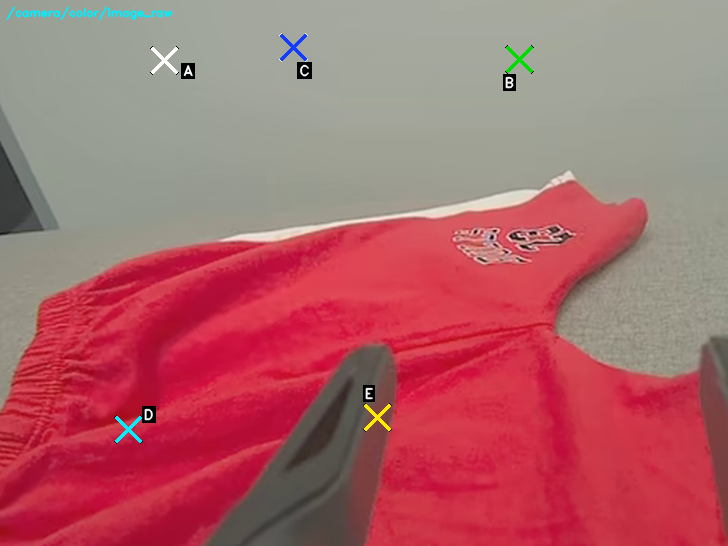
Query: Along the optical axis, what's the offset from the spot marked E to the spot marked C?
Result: 28.0 inches
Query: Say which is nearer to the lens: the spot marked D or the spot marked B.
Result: the spot marked D
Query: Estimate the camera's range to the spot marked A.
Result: 34.3 inches
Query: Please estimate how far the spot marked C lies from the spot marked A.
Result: 5.9 inches
